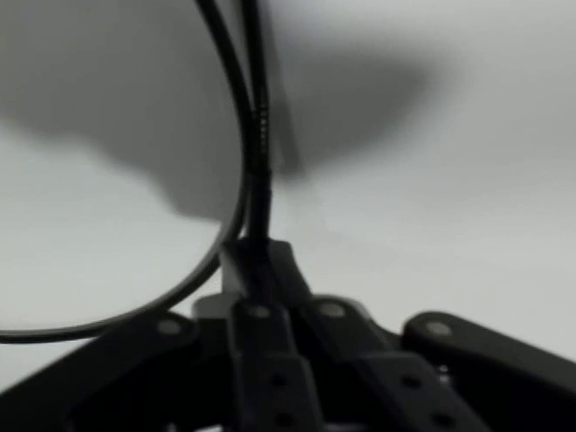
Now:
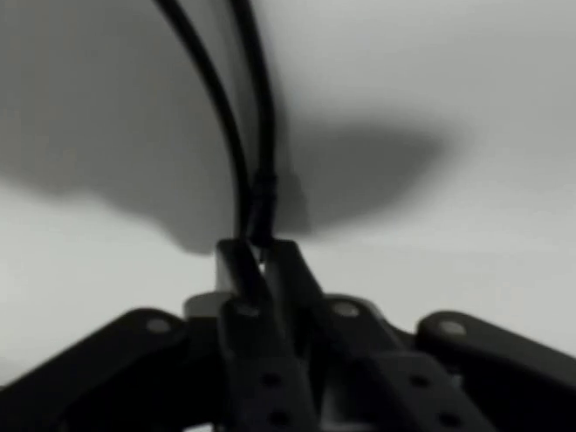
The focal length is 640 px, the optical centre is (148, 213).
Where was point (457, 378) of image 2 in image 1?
on the gripper
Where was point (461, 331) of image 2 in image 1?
on the gripper
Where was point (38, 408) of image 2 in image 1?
on the gripper
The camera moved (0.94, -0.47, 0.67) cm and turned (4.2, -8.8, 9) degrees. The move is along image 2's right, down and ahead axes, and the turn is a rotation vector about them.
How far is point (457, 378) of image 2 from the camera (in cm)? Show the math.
In image 1: it moves with the camera, so can't triangulate
Estimated depth ≈ 11.6 cm
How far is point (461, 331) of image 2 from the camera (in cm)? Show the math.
In image 1: it moves with the camera, so can't triangulate
Estimated depth ≈ 11.9 cm
